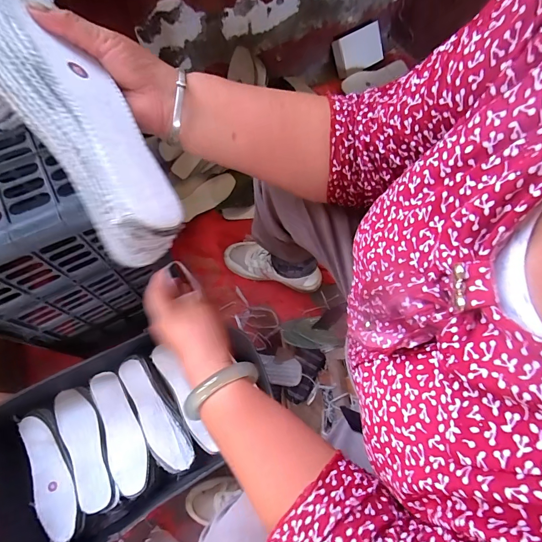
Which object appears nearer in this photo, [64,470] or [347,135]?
[347,135]

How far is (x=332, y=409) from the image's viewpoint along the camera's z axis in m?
0.719

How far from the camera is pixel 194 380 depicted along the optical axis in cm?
28.3

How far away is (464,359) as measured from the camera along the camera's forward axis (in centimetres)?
19.1

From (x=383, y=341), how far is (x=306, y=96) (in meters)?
0.246

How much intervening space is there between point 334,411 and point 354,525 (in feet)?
1.692

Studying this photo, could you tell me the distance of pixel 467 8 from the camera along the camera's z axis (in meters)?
1.100

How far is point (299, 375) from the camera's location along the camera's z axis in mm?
715

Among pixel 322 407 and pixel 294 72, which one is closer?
pixel 322 407

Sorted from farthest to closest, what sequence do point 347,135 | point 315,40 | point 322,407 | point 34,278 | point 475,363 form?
point 315,40 > point 322,407 > point 34,278 > point 347,135 > point 475,363

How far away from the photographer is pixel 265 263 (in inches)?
31.10

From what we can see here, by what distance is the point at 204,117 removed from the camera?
0.318 meters

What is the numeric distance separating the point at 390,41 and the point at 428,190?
119.5 cm

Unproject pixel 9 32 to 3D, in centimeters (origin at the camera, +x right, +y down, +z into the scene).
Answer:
(-18.2, -16.5, 23.9)

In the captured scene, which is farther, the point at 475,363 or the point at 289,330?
the point at 289,330

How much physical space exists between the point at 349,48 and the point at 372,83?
122mm

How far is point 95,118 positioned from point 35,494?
673 mm

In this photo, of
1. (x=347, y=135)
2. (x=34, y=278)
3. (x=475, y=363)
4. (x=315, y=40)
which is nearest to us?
(x=475, y=363)

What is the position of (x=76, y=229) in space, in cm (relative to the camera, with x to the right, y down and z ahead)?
(-21.5, -4.5, 36.8)

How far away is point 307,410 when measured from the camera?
2.363 ft

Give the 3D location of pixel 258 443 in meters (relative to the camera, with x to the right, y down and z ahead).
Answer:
(-0.010, 0.138, 0.258)

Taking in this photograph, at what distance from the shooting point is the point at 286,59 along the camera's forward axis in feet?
3.295

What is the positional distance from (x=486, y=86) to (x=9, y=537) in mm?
810
